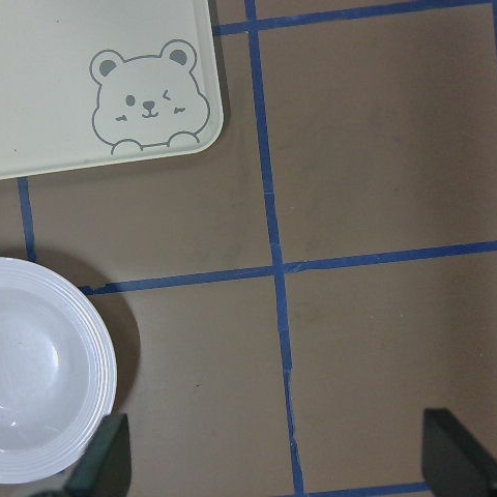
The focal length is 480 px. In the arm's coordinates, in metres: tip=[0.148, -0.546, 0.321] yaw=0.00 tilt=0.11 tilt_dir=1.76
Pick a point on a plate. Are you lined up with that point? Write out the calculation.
Plate: pixel (10, 357)
Going straight down, the gripper lands at: (257, 305)
Error right in the picture ~ -0.253 m
Error up in the picture ~ -0.048 m
Picture right, in the arm's axes = (cos(yaw), sin(yaw)) = (cos(0.00), sin(0.00)) = (1.000, 0.000)
Picture up, in the arm's axes = (-sin(yaw), cos(yaw)) = (0.000, 1.000)
Move = error right * picture right + error up * picture up = -0.253 * (1.000, 0.000) + (-0.048) * (0.000, 1.000) = (-0.253, -0.048) m
Goal = tip + move = (0.148, -0.546) + (-0.253, -0.048) = (-0.105, -0.594) m
Distance to move = sqrt((-0.253)**2 + (-0.048)**2) = 0.258 m
Lined up (within 0.02 m)? 0.258 >= 0.02, so no
